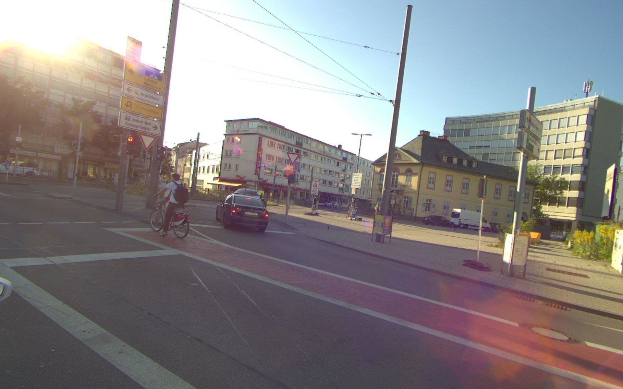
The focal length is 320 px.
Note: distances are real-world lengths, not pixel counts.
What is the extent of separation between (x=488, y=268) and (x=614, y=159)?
8013 centimetres

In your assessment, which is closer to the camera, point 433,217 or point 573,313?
point 573,313

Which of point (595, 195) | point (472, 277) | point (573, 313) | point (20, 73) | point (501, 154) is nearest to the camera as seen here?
point (573, 313)

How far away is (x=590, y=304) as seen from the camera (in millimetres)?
7661

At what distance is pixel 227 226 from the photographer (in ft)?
42.1

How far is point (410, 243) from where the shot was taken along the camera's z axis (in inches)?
646

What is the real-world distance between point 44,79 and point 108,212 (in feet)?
148

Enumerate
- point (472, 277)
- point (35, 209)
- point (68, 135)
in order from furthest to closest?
point (68, 135) → point (35, 209) → point (472, 277)

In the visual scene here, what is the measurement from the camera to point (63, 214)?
10626 mm

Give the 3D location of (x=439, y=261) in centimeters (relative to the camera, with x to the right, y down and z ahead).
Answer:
(444, 198, 1120)

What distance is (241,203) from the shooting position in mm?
13054

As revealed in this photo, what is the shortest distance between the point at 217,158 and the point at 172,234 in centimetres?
6777

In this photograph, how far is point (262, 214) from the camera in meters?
12.7

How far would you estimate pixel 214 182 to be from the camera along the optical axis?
69115mm

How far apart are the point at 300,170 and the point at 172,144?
44081 millimetres

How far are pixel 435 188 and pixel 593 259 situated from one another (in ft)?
113

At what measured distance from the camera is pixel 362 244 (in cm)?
1348

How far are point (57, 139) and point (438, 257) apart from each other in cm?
5391

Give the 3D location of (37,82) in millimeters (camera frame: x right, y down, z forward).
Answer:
(-37043, -15577, 43006)

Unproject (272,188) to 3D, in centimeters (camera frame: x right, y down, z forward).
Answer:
(-852, -289, 6652)

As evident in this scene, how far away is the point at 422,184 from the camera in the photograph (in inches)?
2002

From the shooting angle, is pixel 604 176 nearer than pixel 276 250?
No

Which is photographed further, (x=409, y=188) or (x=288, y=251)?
(x=409, y=188)
